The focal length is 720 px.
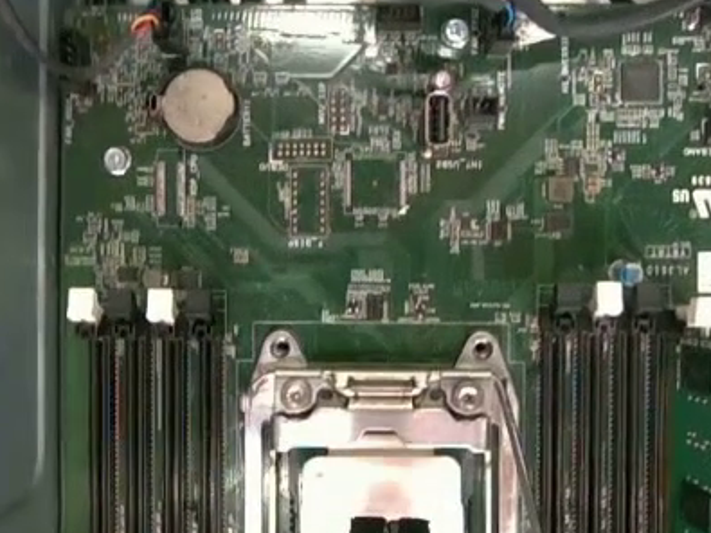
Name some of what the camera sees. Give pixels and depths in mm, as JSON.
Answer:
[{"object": "cpu cover", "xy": [373, 397], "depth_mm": 193}]

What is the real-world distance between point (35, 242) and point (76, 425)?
0.171 feet

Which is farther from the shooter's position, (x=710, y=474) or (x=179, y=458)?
(x=179, y=458)

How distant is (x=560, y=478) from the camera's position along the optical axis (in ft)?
0.64

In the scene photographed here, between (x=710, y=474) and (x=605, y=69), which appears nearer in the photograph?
(x=710, y=474)

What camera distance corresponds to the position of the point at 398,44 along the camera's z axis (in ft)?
0.66

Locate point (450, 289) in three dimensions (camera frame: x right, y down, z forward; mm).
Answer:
(26, 6, 199)

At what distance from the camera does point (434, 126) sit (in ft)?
0.62

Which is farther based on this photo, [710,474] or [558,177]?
[558,177]

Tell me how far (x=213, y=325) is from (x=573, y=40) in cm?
12.7

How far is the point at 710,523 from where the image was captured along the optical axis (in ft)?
0.57

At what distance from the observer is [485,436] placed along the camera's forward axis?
19.2cm

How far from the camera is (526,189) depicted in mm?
199

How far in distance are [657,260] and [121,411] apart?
0.15m

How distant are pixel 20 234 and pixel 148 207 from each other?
1.34 inches

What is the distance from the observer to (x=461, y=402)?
0.630 feet

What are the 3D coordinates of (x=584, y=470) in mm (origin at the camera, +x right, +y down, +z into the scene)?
(63, 56, 195)

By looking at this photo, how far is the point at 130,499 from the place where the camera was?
0.20 metres
